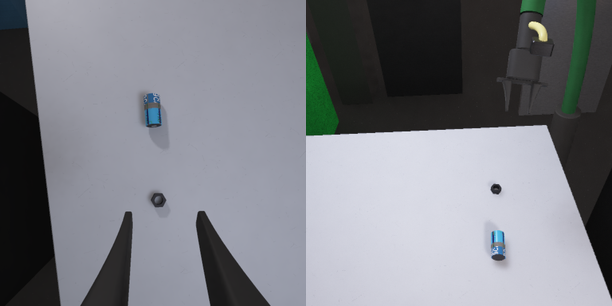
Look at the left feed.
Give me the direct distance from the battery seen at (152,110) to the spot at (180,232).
About 244 mm
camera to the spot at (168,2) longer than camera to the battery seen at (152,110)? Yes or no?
Yes
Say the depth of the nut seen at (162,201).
About 412 mm
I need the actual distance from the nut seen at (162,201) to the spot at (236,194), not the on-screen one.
About 158 mm
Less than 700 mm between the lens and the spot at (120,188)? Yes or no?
Yes
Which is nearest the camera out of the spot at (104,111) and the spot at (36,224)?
The spot at (104,111)
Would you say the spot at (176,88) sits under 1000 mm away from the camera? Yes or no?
Yes
